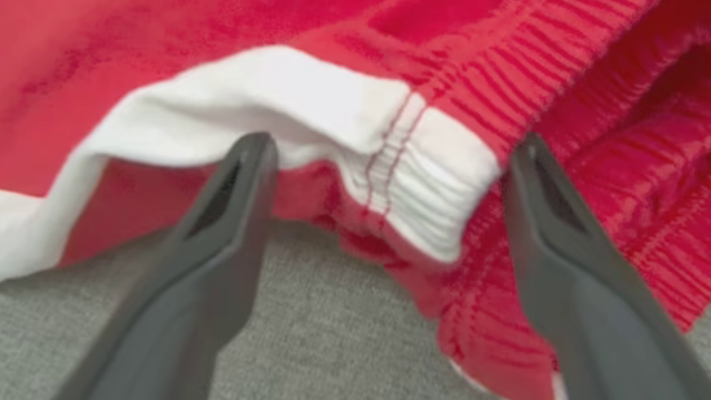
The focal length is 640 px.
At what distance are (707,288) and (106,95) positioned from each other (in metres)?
0.141

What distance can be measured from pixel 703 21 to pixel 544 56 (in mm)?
38

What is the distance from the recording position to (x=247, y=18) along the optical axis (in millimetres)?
140

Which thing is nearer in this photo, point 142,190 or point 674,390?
point 674,390

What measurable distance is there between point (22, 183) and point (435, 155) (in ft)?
0.397

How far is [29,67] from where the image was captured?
0.525ft

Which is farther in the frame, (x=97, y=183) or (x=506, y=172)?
(x=97, y=183)

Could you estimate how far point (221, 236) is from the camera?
86 mm

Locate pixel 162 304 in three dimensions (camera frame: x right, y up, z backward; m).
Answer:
(-0.022, -0.012, -0.077)

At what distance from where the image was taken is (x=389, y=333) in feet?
0.496

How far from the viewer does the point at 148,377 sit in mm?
70

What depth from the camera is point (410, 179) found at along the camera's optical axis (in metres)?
0.099

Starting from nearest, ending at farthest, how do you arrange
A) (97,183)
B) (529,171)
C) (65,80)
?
(529,171) < (97,183) < (65,80)

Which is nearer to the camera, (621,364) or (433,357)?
(621,364)

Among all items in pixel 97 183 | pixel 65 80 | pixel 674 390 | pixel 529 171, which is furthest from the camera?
pixel 65 80

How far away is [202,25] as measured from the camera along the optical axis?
143 mm

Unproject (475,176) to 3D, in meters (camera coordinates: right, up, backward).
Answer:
(0.018, 0.004, -0.095)

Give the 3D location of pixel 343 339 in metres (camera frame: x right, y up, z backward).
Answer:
(-0.003, -0.031, -0.153)

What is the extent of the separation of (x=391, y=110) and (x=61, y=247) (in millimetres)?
100

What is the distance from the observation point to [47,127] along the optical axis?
0.162 m

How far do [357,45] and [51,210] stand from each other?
0.082 metres

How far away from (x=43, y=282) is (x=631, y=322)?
0.501 feet

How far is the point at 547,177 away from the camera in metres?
0.096
